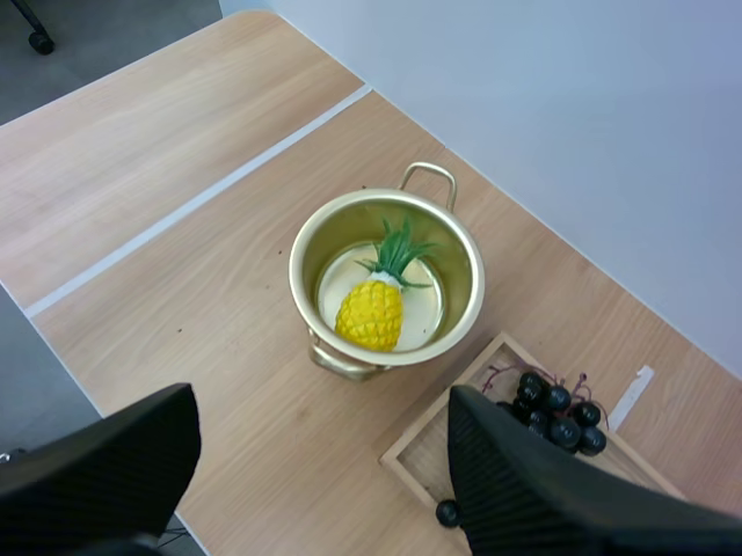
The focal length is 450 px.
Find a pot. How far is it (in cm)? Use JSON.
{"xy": [349, 222], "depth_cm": 42.5}
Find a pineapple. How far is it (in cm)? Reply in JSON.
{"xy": [372, 313], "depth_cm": 37.7}
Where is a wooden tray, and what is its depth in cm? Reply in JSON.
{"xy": [415, 458], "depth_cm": 37.7}
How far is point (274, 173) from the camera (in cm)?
50.1
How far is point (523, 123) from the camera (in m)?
0.438
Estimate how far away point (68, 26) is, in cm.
153.7
